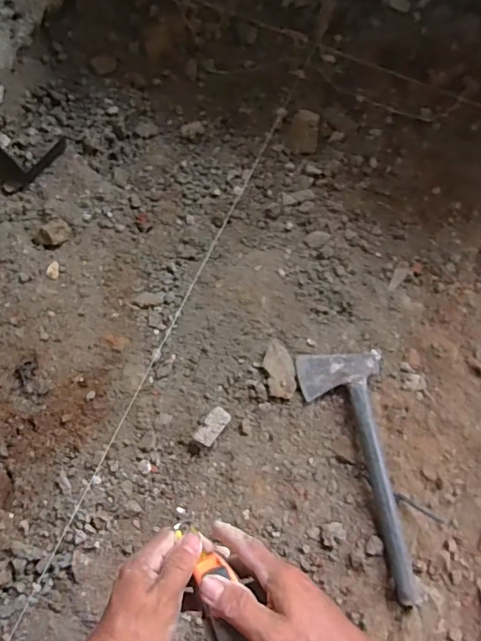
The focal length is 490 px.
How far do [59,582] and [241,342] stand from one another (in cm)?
34.9

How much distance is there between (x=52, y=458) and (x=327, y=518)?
1.085 ft

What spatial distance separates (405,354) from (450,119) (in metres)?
0.347

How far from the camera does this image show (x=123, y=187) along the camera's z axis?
2.181 feet

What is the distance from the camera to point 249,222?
0.662 meters

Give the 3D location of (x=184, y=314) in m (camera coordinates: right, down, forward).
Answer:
(-0.072, -0.006, 0.614)

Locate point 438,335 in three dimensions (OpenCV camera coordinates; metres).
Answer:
(0.250, 0.022, 0.650)

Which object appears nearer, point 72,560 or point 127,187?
point 72,560

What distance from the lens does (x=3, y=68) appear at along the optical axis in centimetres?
62.3

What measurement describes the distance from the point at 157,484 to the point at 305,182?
438mm

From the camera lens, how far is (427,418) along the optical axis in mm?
618

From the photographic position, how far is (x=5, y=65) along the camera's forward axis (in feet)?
2.050

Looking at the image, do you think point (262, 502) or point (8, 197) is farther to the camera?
point (8, 197)

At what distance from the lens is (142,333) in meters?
0.606

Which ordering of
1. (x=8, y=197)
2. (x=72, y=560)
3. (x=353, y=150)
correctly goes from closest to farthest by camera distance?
(x=72, y=560), (x=8, y=197), (x=353, y=150)

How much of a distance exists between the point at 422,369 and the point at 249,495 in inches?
10.61

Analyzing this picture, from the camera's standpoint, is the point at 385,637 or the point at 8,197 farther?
the point at 8,197

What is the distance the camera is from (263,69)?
745mm

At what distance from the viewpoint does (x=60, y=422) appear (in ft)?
1.844

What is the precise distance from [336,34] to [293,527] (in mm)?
682

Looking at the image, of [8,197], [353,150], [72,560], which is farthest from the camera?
[353,150]

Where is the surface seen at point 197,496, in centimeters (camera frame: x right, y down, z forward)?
(-5.1, 20.8, 56.2)

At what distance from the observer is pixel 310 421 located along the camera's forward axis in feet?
1.945
